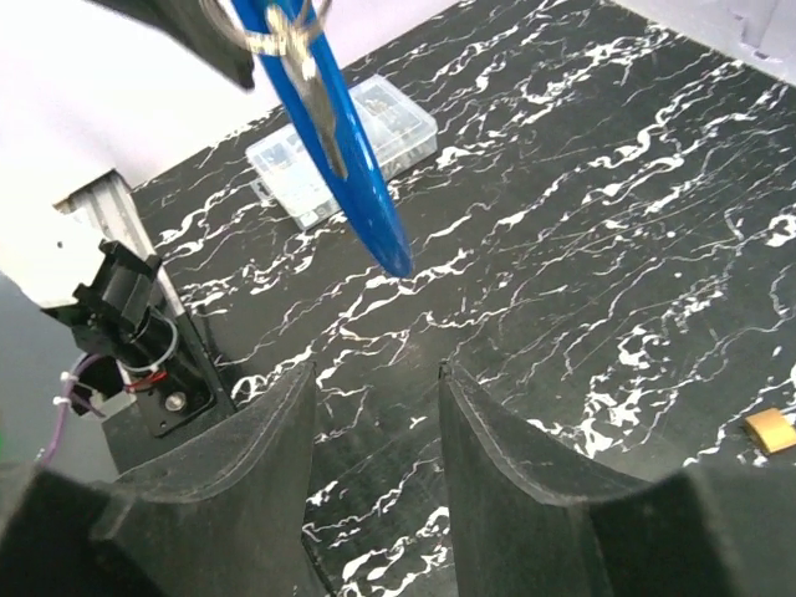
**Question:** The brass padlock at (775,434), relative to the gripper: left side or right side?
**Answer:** I'd say right.

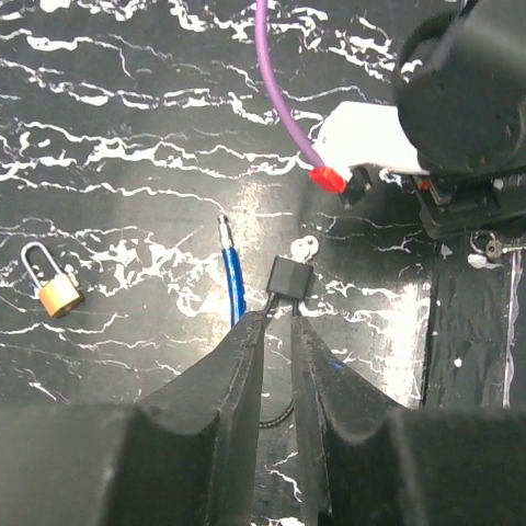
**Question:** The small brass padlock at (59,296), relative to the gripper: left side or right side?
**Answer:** I'd say left.

